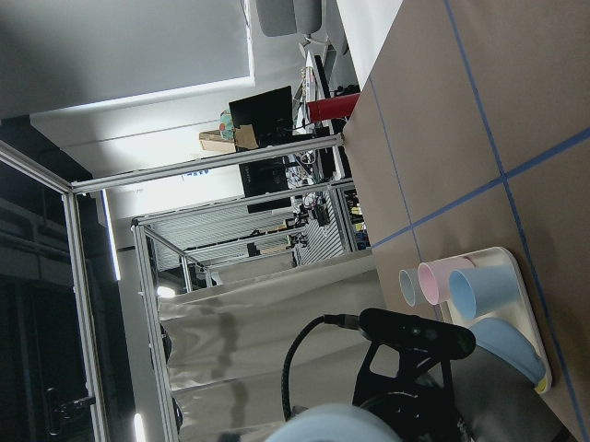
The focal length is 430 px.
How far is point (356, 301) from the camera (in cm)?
195.1
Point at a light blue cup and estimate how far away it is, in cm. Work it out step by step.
Position in the image: (482, 290)
Endpoints: (452, 296), (518, 285)
Span in pixels = √((518 - 452)² + (296 - 285)²) = 67 px
Physical span ≈ 9.7 cm
Distance from the camera = focal length · physical span / span in pixels = 430 · 9.7 / 67 = 62.3 cm
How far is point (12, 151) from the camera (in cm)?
103.2
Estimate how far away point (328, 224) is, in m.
2.22
